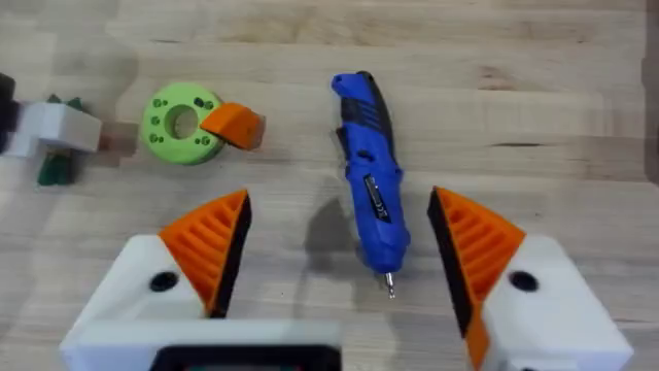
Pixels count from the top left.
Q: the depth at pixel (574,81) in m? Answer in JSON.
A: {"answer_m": 0.396}
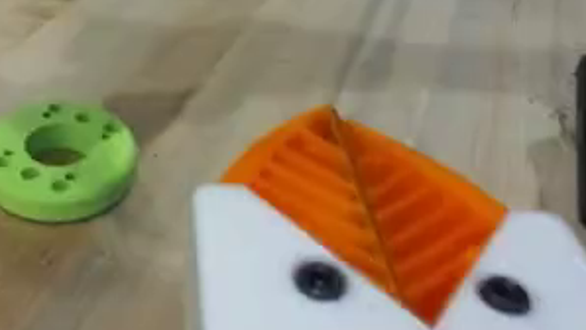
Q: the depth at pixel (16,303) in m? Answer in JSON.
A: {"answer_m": 0.333}
